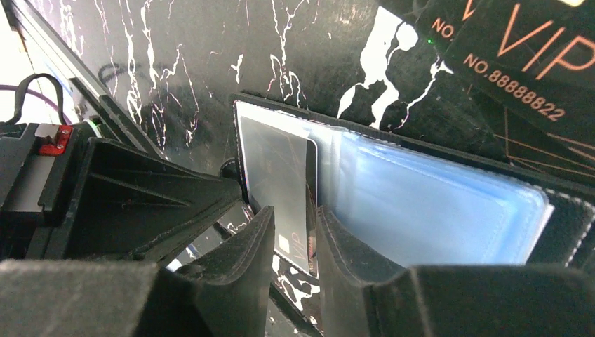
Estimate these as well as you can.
Q: Depth order question: does the spot at (358, 219) come after the spot at (441, 72) going away from the camera? Reply YES or NO.
A: YES.
Q: How far does the camera sit from the spot at (547, 251), in inches? Just the number.
A: 3.5
Q: If you measured from the camera, would the spot at (139, 320) or the spot at (362, 31) be closer?
A: spot at (139, 320)
Q: Depth of the spot at (343, 203) from the viewer, in inches? Just the number.
A: 5.4
Q: how far apart the spot at (343, 203) and the spot at (139, 320)
(Unit: inches) Just the number.
A: 4.4
Q: Checking: how far is the spot at (183, 68) from my camera right now, in inches? Just the number.
A: 7.8
Q: How far is the spot at (183, 68) from the spot at (362, 31), in inches? Just the number.
A: 5.3
